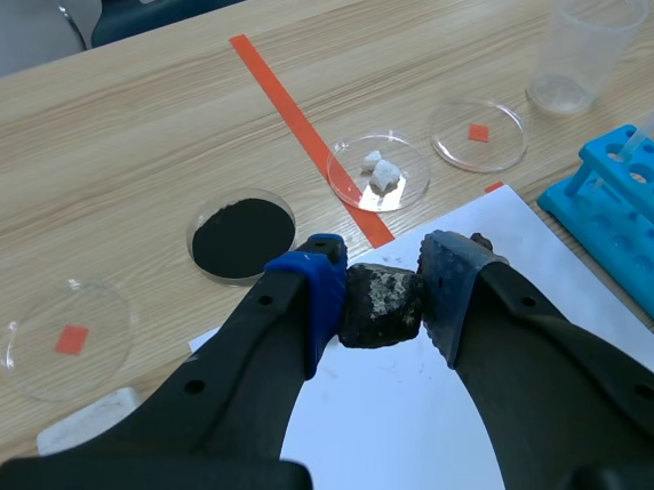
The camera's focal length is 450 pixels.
Comparing the spot at (153, 319) and the white paper located at (409, 424), the more distant object is the spot at (153, 319).
Comparing the spot at (653, 17) and the spot at (142, 388), the more distant object is the spot at (653, 17).
Comparing the spot at (596, 371) and the spot at (375, 391), the more distant object is the spot at (375, 391).
Comparing the white streak plate located at (90, 422) and the spot at (356, 185), the more distant object is the spot at (356, 185).
The picture puts the spot at (69, 415) at a depth of 29.8 centimeters.
The distance of the white streak plate located at (90, 422) from the white paper located at (409, 424) is about 20.2 centimeters.
Between the spot at (356, 185) and the spot at (69, 415), the distance is 27.3 centimeters.
